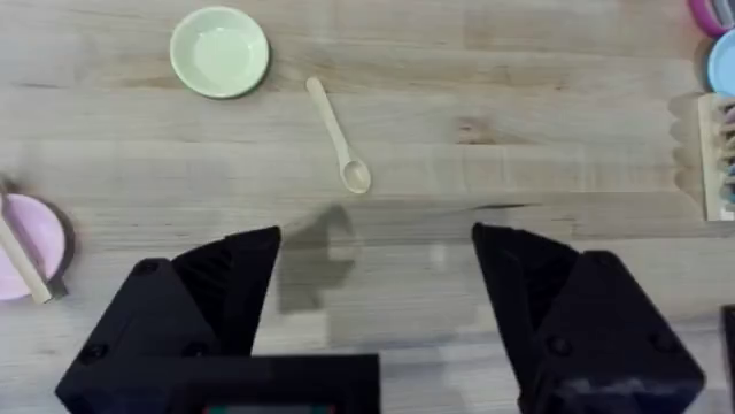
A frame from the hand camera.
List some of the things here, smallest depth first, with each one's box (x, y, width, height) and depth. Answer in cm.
beige spoon: [0, 183, 53, 121], 31.3 cm
pink plate: [0, 194, 65, 106], 32.1 cm
light green bowl: [170, 7, 100, 92], 35.7 cm
beige spoon: [307, 77, 64, 117], 36.6 cm

